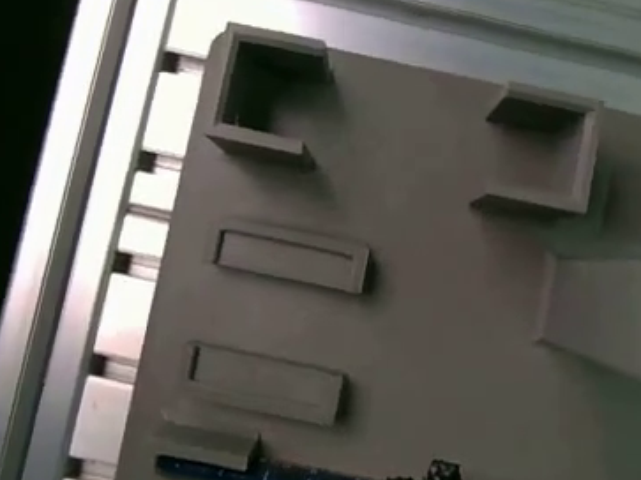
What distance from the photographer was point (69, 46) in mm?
274

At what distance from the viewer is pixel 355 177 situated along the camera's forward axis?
0.855 ft

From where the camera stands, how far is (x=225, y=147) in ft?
0.816

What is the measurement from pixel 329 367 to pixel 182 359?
0.173 feet

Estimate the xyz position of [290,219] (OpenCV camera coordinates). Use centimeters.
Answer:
(-1.1, -0.8, 26.2)

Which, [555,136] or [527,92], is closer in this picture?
[527,92]

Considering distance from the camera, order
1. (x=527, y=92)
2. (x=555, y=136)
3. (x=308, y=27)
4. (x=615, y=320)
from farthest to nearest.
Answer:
(x=308, y=27) → (x=555, y=136) → (x=527, y=92) → (x=615, y=320)

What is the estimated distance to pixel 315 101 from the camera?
0.263 metres

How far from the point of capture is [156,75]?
0.899 feet

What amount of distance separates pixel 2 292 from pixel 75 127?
0.896 metres

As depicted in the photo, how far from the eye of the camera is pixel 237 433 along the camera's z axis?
0.261 meters

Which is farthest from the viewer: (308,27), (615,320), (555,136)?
(308,27)

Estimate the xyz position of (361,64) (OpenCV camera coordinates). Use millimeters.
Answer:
(16, -66, 262)

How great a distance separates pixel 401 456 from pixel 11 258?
95.3 centimetres

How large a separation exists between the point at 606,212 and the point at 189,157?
158 mm

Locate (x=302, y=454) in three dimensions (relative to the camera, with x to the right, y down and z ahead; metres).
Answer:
(-0.006, 0.079, 0.261)

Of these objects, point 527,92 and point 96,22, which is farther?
point 96,22

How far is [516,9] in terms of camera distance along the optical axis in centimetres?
26.6

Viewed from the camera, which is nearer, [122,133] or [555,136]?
[555,136]

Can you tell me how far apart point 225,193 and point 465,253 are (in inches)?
3.62

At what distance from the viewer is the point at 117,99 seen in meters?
0.274

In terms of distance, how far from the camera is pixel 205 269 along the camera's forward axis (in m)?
0.264

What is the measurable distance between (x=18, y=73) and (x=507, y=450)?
1.032 meters
